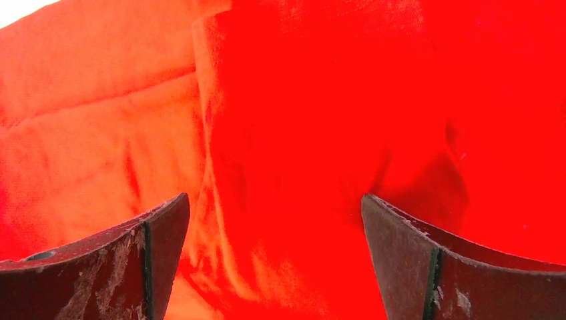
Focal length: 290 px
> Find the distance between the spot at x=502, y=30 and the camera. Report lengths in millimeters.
127
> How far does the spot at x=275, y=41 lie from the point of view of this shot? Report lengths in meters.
0.175
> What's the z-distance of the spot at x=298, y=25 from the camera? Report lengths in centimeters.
17.0
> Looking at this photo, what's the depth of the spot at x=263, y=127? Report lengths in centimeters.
17.9
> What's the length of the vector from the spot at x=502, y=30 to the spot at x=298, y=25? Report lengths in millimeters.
101
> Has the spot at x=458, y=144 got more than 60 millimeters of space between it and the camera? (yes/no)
Yes.
